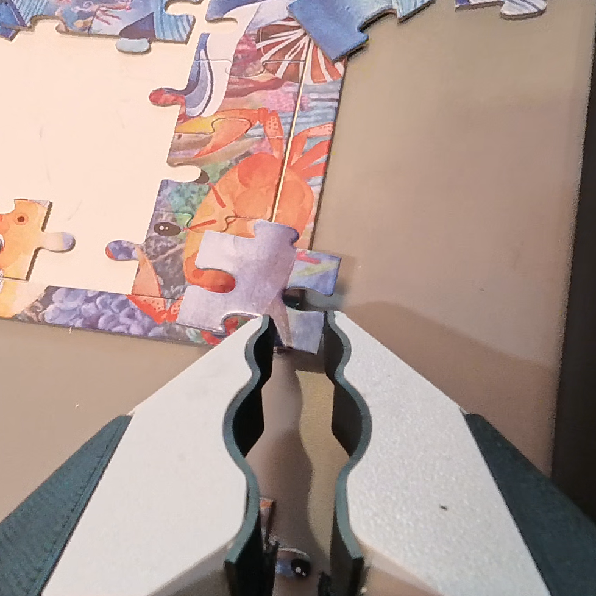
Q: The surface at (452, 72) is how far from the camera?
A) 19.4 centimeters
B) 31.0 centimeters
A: A
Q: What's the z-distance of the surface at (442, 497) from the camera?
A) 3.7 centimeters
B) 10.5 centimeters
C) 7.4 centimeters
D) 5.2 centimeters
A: C
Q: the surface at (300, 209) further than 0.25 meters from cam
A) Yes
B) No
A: B
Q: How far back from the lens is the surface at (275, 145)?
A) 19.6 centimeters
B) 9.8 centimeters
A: A
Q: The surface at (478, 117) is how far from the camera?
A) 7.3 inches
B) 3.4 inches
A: A
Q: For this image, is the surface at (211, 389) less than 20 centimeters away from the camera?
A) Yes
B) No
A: A
